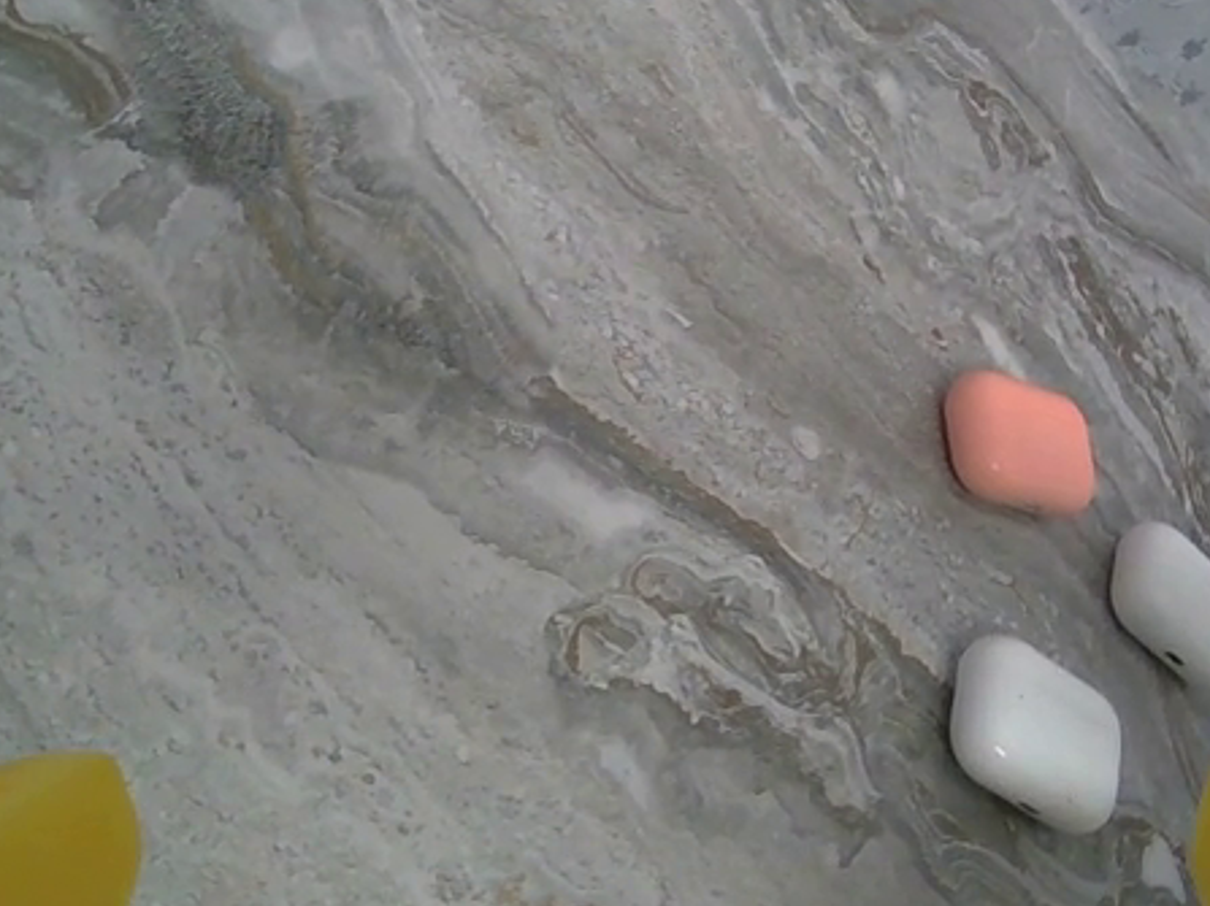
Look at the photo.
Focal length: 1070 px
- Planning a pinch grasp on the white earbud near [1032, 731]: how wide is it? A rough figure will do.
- 6 cm
